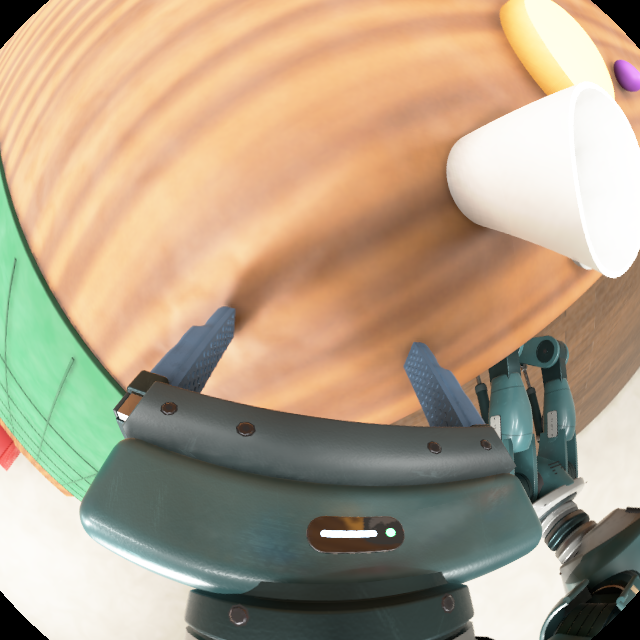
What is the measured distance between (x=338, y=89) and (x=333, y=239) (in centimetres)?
8.7

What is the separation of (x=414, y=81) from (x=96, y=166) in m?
0.209

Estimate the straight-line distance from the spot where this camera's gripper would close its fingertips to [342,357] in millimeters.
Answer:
19

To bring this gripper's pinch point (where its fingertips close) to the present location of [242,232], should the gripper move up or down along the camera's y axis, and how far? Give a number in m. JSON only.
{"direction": "up", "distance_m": 0.060}

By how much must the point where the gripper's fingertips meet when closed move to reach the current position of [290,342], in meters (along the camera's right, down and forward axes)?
(-0.021, 0.002, 0.004)

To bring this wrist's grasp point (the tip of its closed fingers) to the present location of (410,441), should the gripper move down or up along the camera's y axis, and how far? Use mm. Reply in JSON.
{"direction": "down", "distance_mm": 21}

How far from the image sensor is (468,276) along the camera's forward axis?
5.38 inches

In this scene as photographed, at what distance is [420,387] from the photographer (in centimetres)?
13.0

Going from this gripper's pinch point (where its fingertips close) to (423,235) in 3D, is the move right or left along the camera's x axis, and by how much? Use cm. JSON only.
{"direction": "right", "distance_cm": 5.5}

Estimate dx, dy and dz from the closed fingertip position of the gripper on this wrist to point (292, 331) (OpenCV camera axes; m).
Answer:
(-0.019, -0.005, 0.000)

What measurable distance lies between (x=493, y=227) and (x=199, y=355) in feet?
0.498

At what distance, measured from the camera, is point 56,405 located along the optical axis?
7.72 inches

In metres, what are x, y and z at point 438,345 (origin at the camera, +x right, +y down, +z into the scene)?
(0.080, 0.017, 0.157)

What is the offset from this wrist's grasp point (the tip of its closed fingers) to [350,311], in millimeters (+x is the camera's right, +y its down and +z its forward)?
(15, -17, -5)

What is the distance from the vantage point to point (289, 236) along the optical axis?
0.423ft

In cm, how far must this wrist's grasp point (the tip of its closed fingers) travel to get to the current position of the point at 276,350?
3.2

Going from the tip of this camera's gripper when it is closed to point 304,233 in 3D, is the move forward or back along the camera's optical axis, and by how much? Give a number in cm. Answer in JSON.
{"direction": "back", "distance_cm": 2.4}

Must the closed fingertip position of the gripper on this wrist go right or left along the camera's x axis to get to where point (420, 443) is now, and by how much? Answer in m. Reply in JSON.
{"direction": "right", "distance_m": 0.025}

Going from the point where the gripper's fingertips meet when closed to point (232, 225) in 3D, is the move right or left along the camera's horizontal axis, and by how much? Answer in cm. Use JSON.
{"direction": "left", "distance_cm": 5.1}

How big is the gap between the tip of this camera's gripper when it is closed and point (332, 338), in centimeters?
0.6
